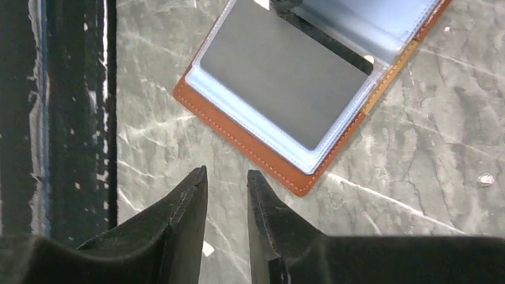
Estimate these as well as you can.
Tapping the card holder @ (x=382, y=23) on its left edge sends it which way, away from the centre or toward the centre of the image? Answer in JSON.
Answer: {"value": "away from the centre"}
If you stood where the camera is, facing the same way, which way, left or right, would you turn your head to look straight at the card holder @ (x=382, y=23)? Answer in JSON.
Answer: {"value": "right"}
